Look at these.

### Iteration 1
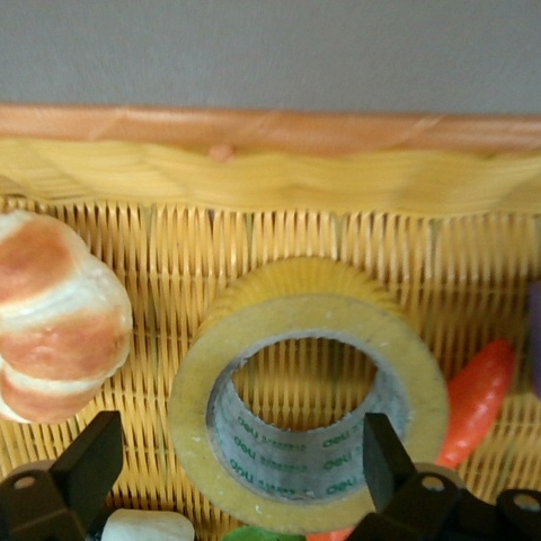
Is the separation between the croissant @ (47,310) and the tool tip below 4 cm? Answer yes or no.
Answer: no
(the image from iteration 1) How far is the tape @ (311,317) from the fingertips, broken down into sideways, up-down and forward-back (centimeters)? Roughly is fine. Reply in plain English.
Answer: I can touch the tape @ (311,317) with my fingertips by moving 3 cm right, 5 cm up and 0 cm back.

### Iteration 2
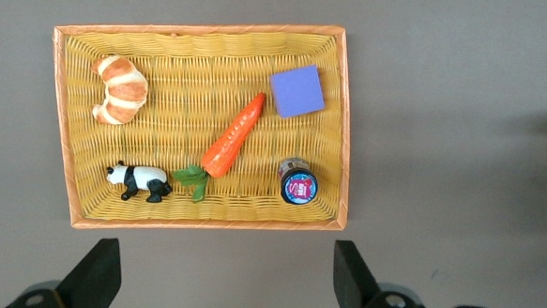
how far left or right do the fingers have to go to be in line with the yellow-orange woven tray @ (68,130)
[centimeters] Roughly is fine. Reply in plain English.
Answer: Lining my fingers up with the yellow-orange woven tray @ (68,130) takes a sideways move of 24 cm left.
